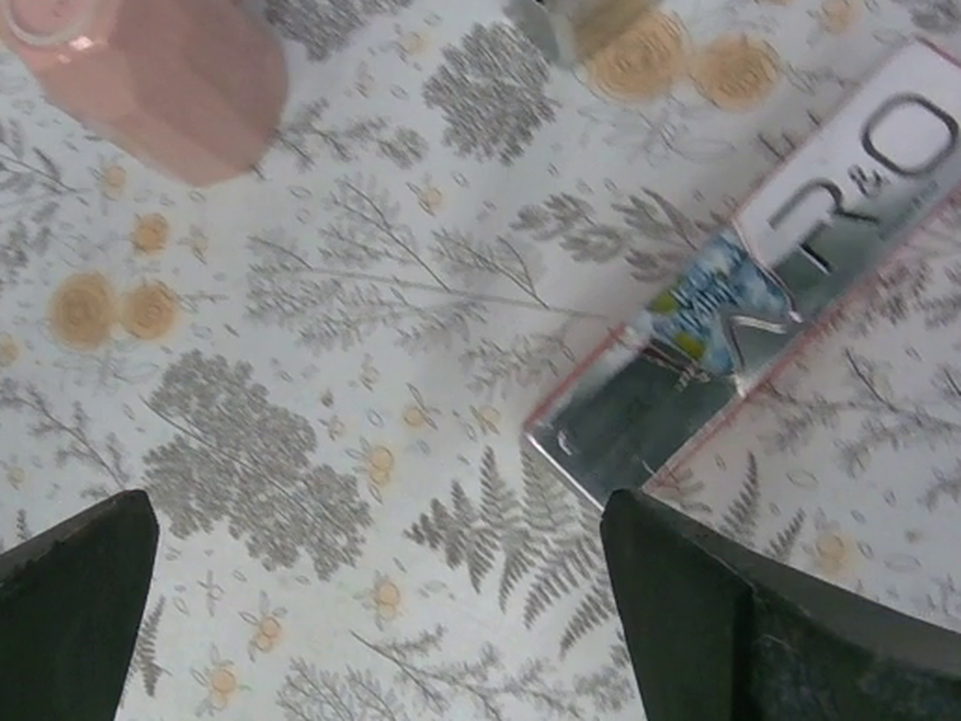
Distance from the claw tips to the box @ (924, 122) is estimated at 23.8 cm.
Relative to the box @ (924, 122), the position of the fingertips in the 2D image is lower.
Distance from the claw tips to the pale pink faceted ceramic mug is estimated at 23.1 cm.
